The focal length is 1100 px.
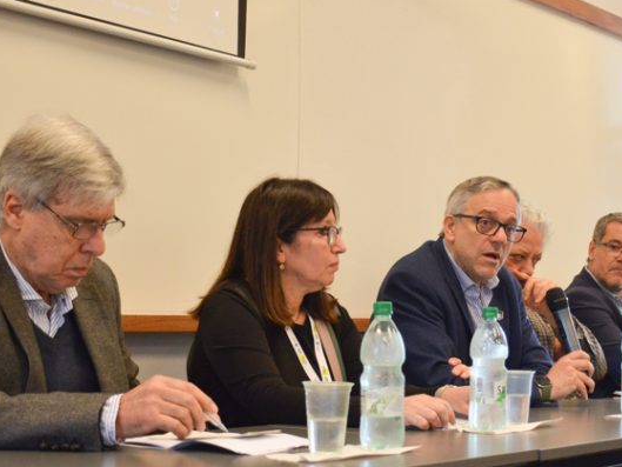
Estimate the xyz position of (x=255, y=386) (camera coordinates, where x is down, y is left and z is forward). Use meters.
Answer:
(0.30, 0.11, 2.13)

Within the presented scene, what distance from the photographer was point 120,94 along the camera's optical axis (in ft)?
9.25

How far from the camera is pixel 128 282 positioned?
2.83m

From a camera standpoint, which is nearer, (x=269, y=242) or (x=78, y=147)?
(x=78, y=147)

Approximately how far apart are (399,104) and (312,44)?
44 centimetres

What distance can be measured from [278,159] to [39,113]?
2.66 ft

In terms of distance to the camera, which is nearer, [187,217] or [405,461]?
[405,461]

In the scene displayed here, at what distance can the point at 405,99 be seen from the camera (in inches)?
145

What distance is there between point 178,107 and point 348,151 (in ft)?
2.30

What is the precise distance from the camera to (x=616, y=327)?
3461mm

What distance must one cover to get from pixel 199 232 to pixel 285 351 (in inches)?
30.7

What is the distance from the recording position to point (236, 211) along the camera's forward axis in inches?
123

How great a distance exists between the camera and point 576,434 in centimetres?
196

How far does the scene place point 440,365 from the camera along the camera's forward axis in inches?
104

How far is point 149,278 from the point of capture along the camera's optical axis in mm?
2888

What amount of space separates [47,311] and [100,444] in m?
0.38

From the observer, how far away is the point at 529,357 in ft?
9.93

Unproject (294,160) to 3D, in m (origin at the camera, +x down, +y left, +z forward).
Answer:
(-0.22, 0.05, 3.29)

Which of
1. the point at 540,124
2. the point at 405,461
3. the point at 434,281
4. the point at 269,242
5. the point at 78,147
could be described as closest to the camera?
the point at 405,461

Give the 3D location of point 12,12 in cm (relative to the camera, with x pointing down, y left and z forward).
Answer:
(-51, 69, 259)

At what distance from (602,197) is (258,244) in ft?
8.93

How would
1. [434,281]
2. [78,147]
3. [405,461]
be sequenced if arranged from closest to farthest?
[405,461] → [78,147] → [434,281]
